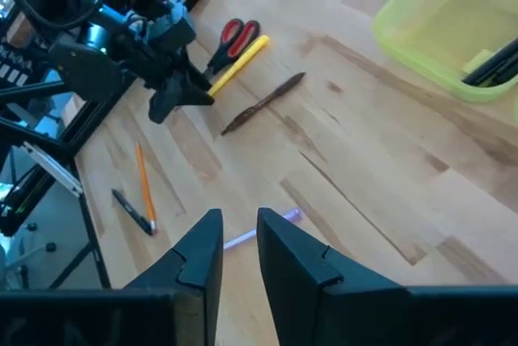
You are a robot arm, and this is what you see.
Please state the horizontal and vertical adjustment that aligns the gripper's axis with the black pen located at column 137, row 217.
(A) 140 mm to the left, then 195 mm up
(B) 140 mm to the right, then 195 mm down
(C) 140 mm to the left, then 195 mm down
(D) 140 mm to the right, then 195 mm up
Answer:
C
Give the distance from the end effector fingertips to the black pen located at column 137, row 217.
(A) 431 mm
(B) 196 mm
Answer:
A
